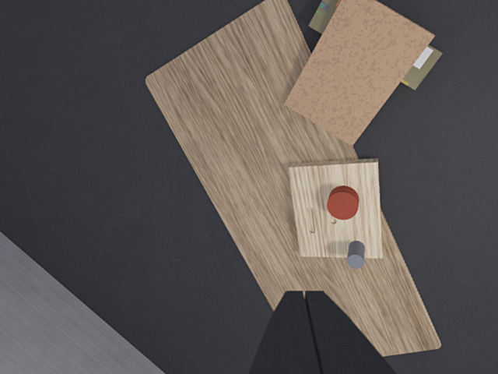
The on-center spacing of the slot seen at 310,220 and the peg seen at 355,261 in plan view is 7.0cm.
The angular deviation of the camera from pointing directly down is 29 deg.
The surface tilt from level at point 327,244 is 0 deg.
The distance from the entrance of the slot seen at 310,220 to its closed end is 0.4cm.
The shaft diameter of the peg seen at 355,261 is 2.1cm.
